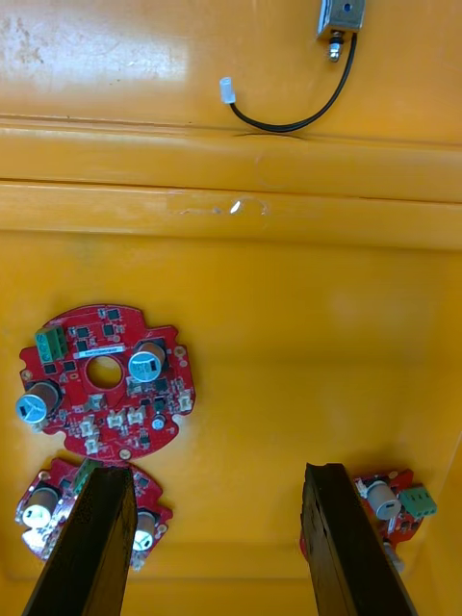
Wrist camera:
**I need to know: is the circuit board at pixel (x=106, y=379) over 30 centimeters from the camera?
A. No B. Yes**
A. No

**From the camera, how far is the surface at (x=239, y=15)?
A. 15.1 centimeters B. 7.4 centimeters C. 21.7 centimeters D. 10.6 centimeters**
A. 15.1 centimeters

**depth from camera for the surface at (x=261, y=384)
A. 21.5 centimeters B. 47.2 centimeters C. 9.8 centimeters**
A. 21.5 centimeters

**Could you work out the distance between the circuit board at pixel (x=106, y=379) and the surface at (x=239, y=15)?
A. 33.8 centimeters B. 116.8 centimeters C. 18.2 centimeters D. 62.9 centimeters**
C. 18.2 centimeters

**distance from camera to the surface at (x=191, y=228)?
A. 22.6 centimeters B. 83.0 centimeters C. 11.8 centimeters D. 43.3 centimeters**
C. 11.8 centimeters

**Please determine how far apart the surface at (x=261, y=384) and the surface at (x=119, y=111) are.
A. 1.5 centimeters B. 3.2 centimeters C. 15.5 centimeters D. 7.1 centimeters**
C. 15.5 centimeters

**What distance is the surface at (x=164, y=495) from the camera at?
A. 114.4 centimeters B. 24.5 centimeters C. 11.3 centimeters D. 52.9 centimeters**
B. 24.5 centimeters

